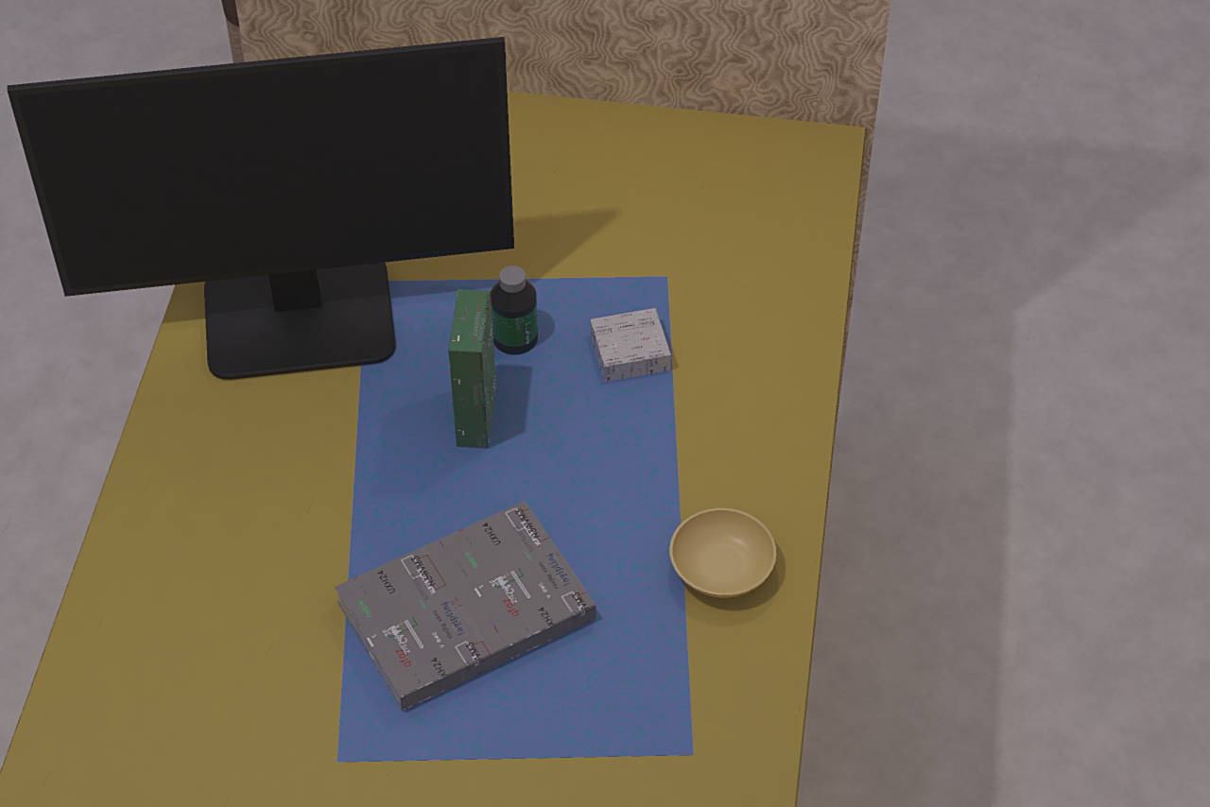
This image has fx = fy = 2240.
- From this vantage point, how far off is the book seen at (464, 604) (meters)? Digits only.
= 2.37
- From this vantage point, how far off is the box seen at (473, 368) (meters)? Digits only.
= 2.43
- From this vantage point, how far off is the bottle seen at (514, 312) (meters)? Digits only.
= 2.57
